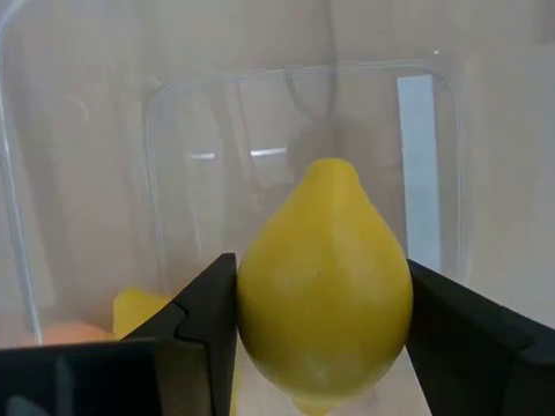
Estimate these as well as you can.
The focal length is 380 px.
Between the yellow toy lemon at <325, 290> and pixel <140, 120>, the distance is 11 cm.
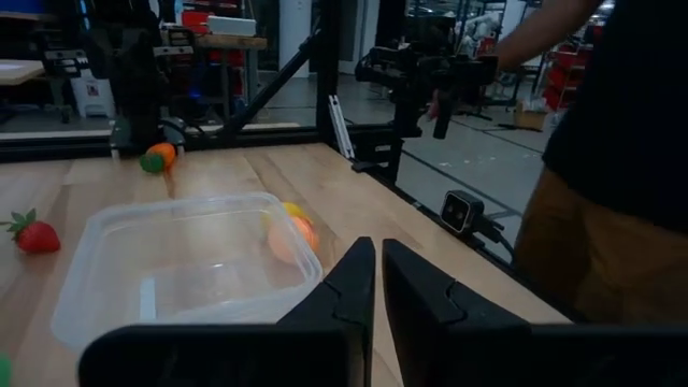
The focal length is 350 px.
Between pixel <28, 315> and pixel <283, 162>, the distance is 45 cm.
